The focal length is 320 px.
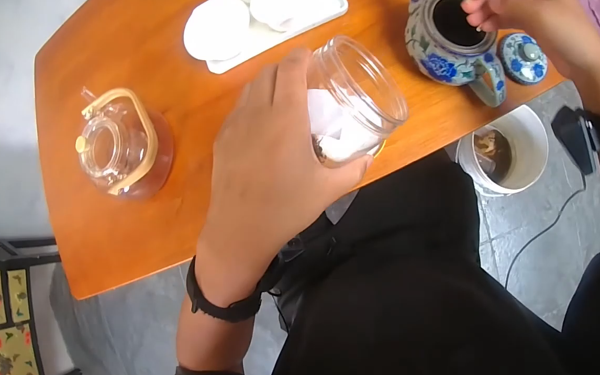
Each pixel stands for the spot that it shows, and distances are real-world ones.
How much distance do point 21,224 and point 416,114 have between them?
5.342ft

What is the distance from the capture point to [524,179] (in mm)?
882

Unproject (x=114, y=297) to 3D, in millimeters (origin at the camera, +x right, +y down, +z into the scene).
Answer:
(-902, 563, 1329)

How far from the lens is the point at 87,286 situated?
478 mm

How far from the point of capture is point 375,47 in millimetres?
378

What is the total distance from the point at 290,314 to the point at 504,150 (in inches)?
35.36

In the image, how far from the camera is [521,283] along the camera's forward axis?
0.95m

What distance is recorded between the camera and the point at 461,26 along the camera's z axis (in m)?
0.28

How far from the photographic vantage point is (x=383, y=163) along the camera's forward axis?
370mm

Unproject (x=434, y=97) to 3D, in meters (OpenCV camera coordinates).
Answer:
(0.164, -0.106, 0.355)

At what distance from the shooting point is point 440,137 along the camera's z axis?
357mm

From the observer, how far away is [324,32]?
38.8 cm

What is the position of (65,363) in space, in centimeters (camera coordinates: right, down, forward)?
(-145.9, 116.3, 140.4)

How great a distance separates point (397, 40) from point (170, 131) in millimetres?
326

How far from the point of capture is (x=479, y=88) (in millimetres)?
322
